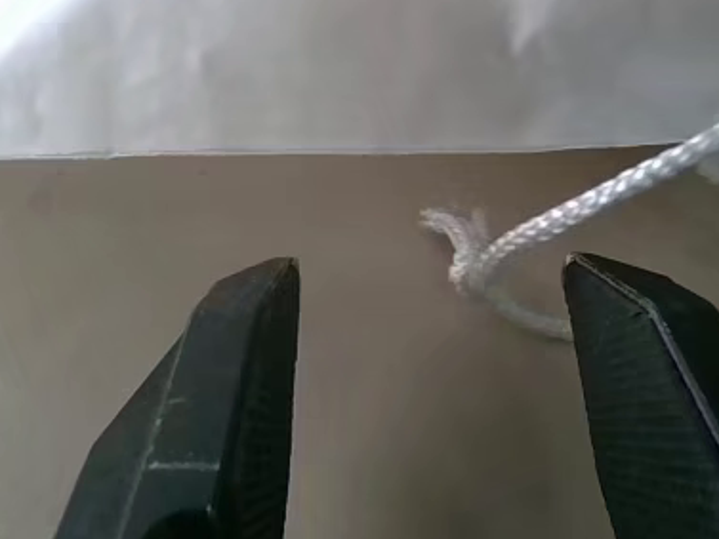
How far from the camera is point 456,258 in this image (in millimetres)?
137

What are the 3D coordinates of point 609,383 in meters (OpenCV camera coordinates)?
(0.028, 0.013, 0.083)

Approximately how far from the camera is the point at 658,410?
0.071 meters

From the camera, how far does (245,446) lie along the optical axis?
0.217ft

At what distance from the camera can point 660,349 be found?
7.2 cm

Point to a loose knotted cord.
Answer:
(651, 179)

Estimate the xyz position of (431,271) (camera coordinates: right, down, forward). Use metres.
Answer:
(0.013, 0.000, 0.137)

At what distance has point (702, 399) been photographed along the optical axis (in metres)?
0.066

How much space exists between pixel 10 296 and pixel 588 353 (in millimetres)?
102

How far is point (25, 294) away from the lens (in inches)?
5.41

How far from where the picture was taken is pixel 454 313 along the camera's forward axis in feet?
0.424

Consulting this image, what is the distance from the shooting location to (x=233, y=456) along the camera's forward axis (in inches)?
2.52
